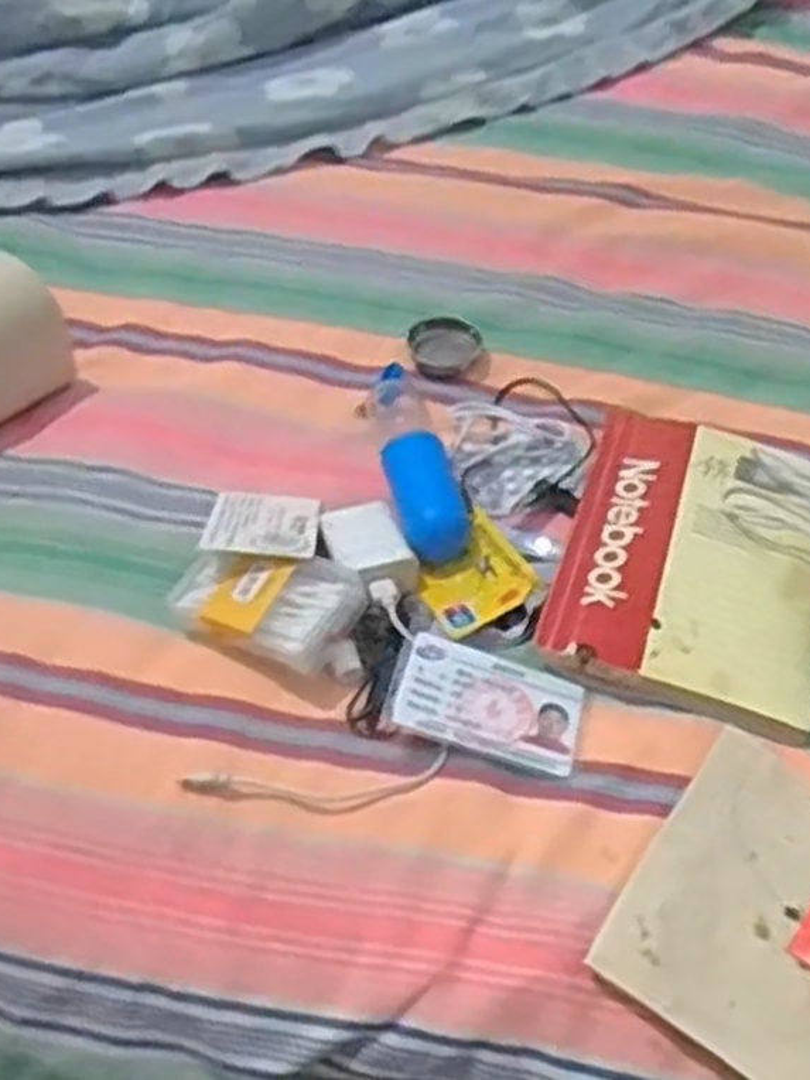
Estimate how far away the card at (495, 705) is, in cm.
53.0
